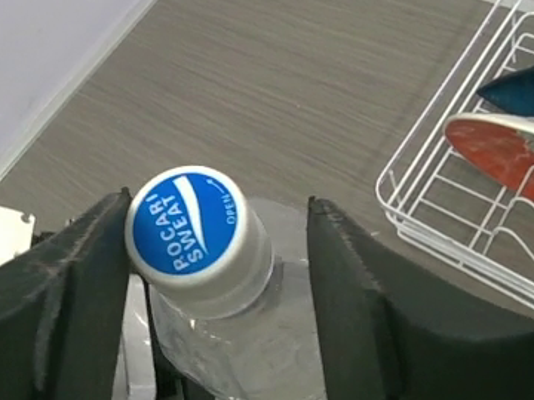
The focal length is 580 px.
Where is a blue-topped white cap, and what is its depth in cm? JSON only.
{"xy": [196, 239], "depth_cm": 12.8}
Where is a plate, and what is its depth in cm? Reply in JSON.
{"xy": [519, 145], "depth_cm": 45.9}
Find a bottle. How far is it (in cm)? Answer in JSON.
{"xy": [220, 257], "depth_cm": 12.5}
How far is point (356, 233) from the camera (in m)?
0.116
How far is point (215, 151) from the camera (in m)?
0.670
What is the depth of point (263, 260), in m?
0.143
